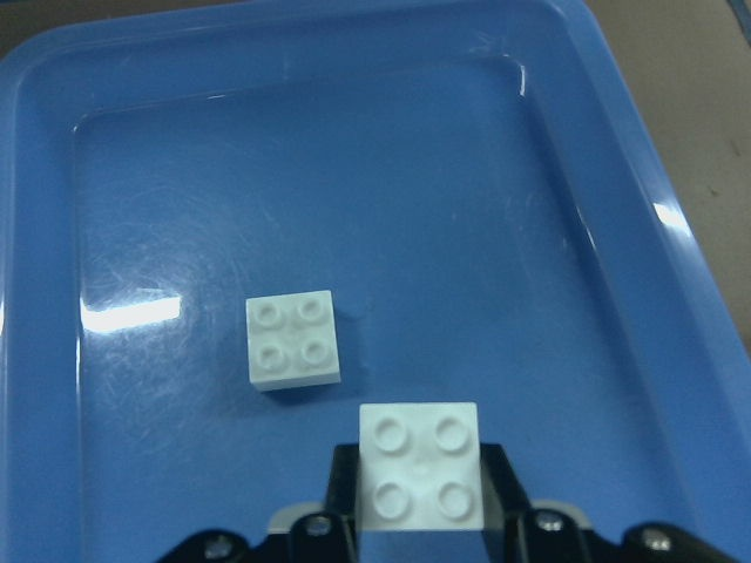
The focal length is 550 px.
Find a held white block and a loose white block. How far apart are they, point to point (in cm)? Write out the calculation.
Held white block: pixel (419, 467), depth ≈ 14.4 cm
Loose white block: pixel (293, 339), depth ≈ 19.9 cm
Offset in the image plane ≈ 5.0 cm
Depth offset = 19.9 - 14.4 = 5.5 cm
Total distance = √(offset in the image plane² + depth offset²) = √(5.0² + 5.5²) = 7.4 cm
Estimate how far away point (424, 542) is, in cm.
19.5
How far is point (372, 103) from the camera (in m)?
0.262
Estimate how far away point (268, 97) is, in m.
0.261
